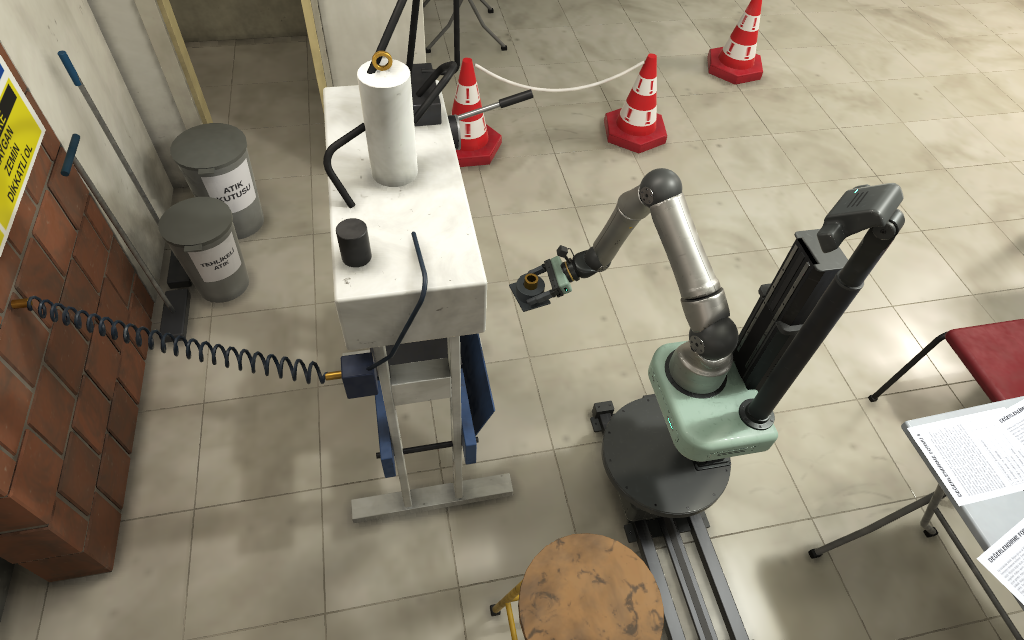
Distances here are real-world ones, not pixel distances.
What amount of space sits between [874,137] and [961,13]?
1856 millimetres

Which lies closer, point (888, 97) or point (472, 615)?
point (472, 615)

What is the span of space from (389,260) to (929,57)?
4.385m

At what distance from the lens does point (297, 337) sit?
262.5cm

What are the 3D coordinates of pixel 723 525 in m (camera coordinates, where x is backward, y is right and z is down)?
(-2.243, 0.720, 0.700)

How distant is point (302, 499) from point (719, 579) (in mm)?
1389

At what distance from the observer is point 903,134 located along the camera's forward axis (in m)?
3.683

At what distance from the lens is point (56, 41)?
2.120 metres

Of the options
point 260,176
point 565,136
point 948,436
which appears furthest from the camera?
point 565,136

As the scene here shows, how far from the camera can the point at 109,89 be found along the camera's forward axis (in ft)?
8.195

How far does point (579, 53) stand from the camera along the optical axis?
4.020 meters

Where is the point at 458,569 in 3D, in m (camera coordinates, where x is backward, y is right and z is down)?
(-2.107, -0.171, 0.798)

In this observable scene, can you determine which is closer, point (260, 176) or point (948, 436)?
point (948, 436)

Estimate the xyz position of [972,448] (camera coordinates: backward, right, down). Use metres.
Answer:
(-1.641, 1.147, 0.320)

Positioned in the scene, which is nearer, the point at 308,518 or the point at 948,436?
the point at 948,436

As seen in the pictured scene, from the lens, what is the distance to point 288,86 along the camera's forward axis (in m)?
3.655

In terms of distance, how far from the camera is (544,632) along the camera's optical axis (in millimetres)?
1450

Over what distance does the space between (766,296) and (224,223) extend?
76.13 inches

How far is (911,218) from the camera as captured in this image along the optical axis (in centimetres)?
325.6

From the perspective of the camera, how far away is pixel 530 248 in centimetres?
299.3

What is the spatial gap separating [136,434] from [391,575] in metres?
1.061

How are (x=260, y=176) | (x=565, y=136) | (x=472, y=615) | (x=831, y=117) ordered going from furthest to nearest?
(x=831, y=117)
(x=565, y=136)
(x=260, y=176)
(x=472, y=615)

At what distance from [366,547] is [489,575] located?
0.409m
